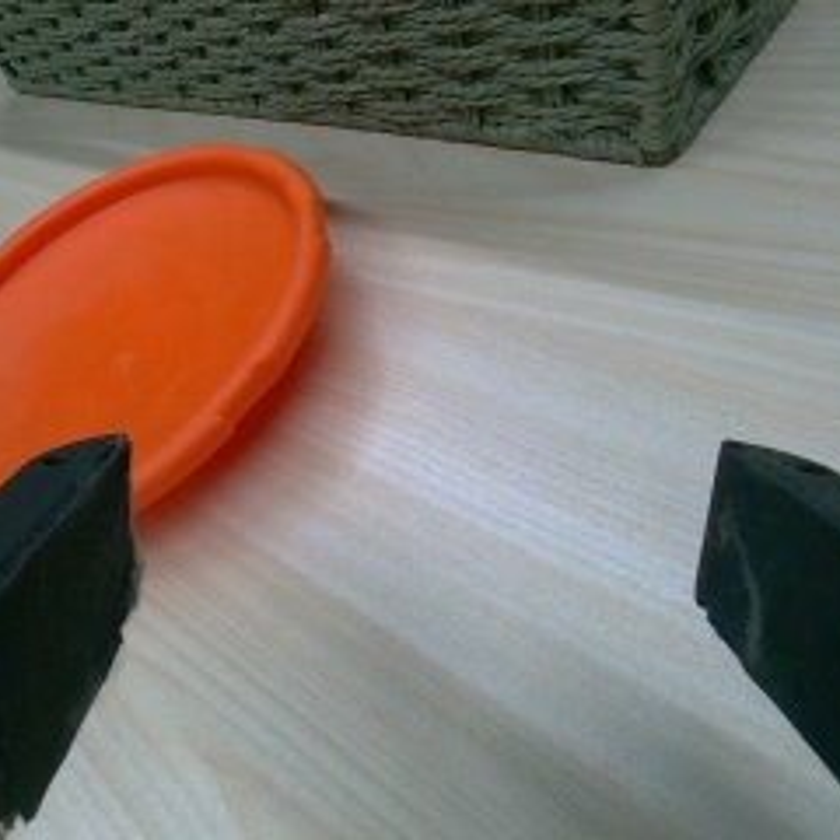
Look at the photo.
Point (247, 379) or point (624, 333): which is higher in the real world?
point (247, 379)
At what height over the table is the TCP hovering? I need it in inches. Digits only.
1.9
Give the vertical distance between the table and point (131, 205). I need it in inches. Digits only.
0.7
